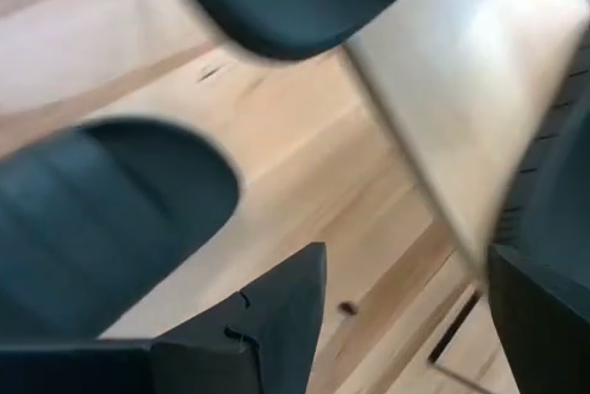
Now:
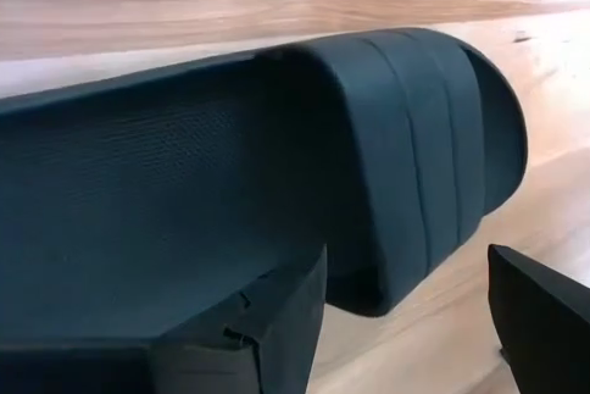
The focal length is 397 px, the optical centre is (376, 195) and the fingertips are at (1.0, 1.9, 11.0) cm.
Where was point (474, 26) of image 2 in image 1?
[148, 89]
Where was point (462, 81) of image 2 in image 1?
[86, 164]
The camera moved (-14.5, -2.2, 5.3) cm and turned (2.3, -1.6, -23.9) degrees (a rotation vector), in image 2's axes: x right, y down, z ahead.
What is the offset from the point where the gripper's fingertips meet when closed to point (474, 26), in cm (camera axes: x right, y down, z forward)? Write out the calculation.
Match in image 1: (148, 89)
Lens distortion: small
Corrected for the turn = (148, 89) rotated by (-2.3, 1.6, 23.9) degrees = (222, 28)
Shift in x = 222 − 474 = -252 px
Pixels from centre = 222 − 376 = -154 px
Depth = (focal length × move right − pixels from centre × move ahead) ÷ shift = (397 × (-14.5) − (-154) × 5.3) ÷ (-252) = (-5756.5 − (-816.2)) ÷ (-252) = -4940.3 ÷ (-252) = 19.6 cm
Right of the camera = (x − centre x) × depth ÷ focal length = (474 − 376) × 19.6 ÷ 397 = 4.8 cm
Down from the camera = (y − centre y) × depth ÷ focal length = (26 − 195) × 19.6 ÷ 397 = -8.3 cm
From the fingertips = (right, down, depth) − fingertips = (4.8, -8.3, 19.6) − (1.0, 1.9, 11.0) = (3.8, -10.2, 8.6) cm
Between the fingers? no
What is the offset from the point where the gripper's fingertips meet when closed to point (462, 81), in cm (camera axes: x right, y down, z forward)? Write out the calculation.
Match in image 1: (86, 164)
Lens distortion: small
Corrected for the turn = (86, 164) rotated by (-2.3, 1.6, 23.9) degrees = (138, 71)
Shift in x = 138 − 462 = -324 px
Pixels from centre = 138 − 376 = -238 px
Depth = (focal length × move right − pixels from centre × move ahead) ÷ shift = (397 × (-14.5) − (-238) × 5.3) ÷ (-324) = (-5756.5 − (-1261.4)) ÷ (-324) = -4495.1 ÷ (-324) = 13.9 cm
Right of the camera = (x − centre x) × depth ÷ focal length = (462 − 376) × 13.9 ÷ 397 = 3.0 cm
Down from the camera = (y − centre y) × depth ÷ focal length = (81 − 195) × 13.9 ÷ 397 = -4.0 cm
From the fingertips = (right, down, depth) − fingertips = (3.0, -4.0, 13.9) − (1.0, 1.9, 11.0) = (2.0, -5.9, 2.9) cm
Between the fingers? no
